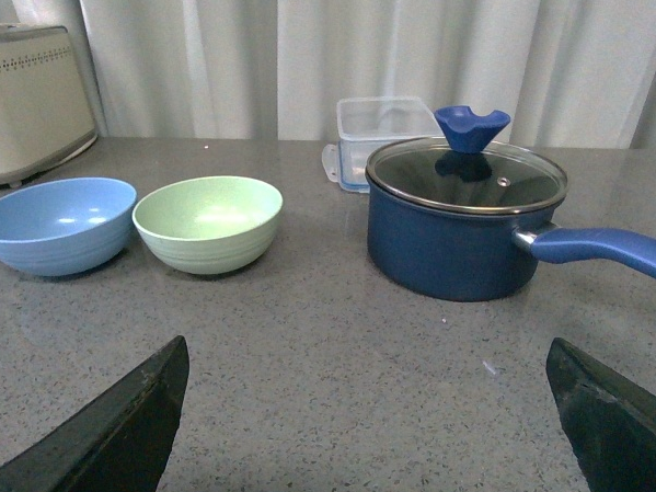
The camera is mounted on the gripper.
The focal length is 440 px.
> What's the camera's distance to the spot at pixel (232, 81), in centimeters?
roughly 71.5 cm
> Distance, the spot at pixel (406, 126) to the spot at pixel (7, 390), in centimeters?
roughly 63.2 cm
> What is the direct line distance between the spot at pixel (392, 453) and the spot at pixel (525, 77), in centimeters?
roughly 65.9 cm
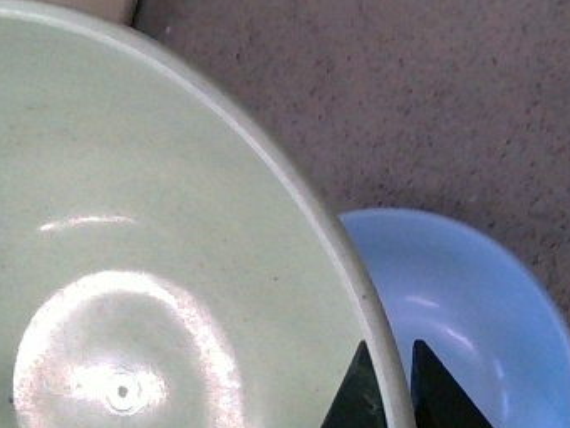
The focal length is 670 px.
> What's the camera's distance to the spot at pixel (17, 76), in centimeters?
roughly 11.0 cm
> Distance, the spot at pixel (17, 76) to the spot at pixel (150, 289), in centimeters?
roughly 5.2 cm
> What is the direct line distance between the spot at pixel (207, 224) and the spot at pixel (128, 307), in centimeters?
roughly 3.0 cm
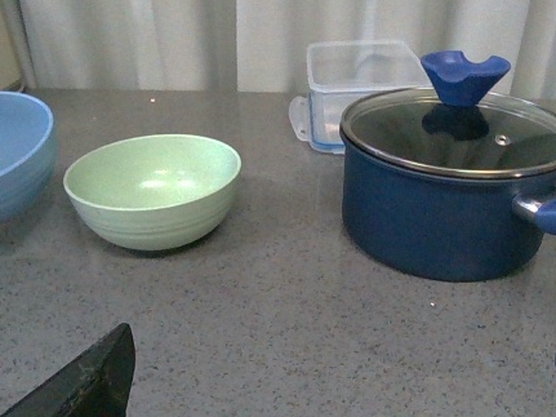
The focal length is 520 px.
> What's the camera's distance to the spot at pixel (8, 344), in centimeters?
roughly 31.9 cm
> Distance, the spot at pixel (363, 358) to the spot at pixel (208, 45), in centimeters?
roughly 57.5 cm
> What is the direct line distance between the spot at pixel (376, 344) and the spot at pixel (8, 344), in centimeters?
roughly 22.7 cm
